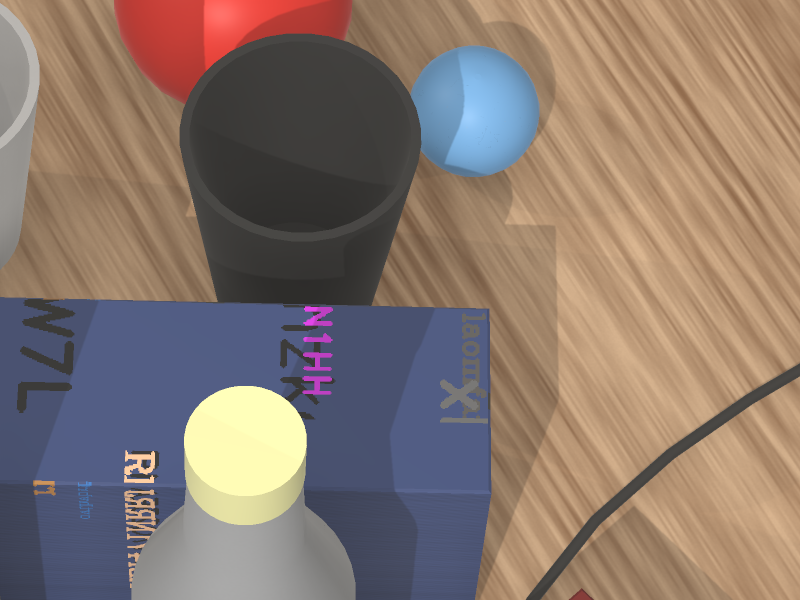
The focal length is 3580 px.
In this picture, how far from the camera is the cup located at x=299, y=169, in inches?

44.9

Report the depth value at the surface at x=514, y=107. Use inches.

45.2

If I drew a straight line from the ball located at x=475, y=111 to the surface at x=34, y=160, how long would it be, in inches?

5.8

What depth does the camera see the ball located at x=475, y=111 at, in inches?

45.1

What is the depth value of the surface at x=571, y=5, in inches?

47.7

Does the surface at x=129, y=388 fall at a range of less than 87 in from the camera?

yes

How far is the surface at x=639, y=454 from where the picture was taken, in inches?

44.7

